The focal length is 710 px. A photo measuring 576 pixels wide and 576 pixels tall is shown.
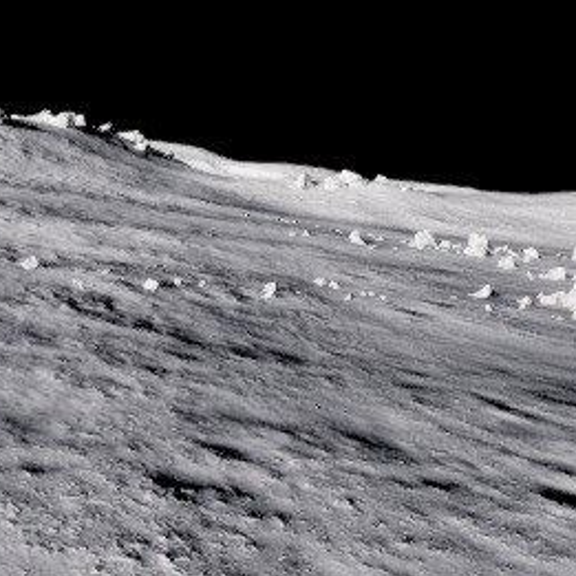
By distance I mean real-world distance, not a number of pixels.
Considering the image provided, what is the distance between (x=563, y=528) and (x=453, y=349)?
334 inches

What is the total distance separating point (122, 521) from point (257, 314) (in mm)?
10779

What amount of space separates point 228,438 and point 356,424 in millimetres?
1958

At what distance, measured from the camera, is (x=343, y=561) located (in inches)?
236

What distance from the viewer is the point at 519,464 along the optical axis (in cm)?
895

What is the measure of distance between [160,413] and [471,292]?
20.4m

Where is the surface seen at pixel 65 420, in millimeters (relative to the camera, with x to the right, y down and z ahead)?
(-2565, 1467, 8215)

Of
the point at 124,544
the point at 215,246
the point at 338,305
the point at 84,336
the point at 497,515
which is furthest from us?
the point at 215,246

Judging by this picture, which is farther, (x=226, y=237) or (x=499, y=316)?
(x=226, y=237)

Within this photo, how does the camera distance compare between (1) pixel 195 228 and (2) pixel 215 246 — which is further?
(1) pixel 195 228

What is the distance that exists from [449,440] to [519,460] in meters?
0.86

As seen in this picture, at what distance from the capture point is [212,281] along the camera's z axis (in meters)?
21.3

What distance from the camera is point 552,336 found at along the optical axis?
763 inches

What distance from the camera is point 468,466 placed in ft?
28.3

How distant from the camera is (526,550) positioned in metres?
6.70

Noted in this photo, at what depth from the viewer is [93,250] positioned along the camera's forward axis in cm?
2513

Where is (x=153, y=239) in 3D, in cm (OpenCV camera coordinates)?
(-606, -227, 3119)

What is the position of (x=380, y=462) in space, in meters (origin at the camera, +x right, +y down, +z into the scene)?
(1.01, 1.89, 8.35)

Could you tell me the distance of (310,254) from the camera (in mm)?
34148

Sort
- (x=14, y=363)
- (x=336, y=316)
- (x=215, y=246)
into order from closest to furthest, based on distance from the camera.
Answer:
(x=14, y=363) < (x=336, y=316) < (x=215, y=246)

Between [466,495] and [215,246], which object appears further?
[215,246]

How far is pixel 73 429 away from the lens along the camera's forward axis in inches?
314

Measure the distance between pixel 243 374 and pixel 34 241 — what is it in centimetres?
1706
